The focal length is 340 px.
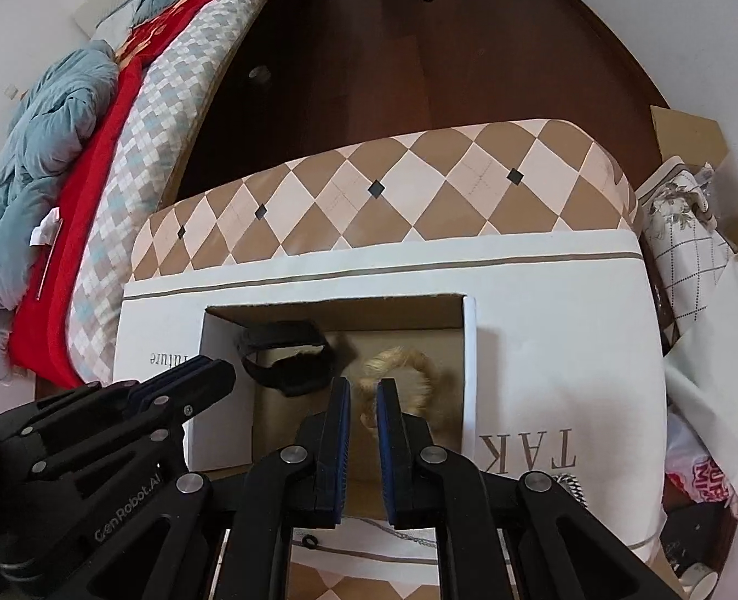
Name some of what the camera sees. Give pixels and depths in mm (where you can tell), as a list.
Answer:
- beige beaded bracelet (408, 374)
- black wristband (288, 363): 243 mm
- open cardboard box (469, 368): 163 mm
- silver chain bracelet (576, 489)
- thin chain (408, 537)
- bed (107, 111): 513 mm

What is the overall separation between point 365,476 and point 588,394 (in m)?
0.174

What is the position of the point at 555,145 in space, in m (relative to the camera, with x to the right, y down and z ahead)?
(0.171, -0.142, 0.252)

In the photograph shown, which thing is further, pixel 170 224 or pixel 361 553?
pixel 170 224

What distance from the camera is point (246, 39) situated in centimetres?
137.3

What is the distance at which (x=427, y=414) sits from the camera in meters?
0.225

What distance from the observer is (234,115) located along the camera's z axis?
3.739ft

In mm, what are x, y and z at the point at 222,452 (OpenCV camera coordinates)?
(-111, 116, 221)

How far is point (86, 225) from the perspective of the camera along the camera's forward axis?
40.8 centimetres

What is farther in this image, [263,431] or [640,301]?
[263,431]

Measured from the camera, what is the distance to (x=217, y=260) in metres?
0.327

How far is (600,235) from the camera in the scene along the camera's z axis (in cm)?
22.2

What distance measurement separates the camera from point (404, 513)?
0.216ft

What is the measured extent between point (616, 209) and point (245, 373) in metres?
0.341

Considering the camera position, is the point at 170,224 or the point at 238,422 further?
the point at 170,224

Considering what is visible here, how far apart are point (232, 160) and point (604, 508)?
1272 millimetres

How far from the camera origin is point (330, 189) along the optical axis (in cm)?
30.6

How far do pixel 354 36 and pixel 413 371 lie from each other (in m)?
1.440
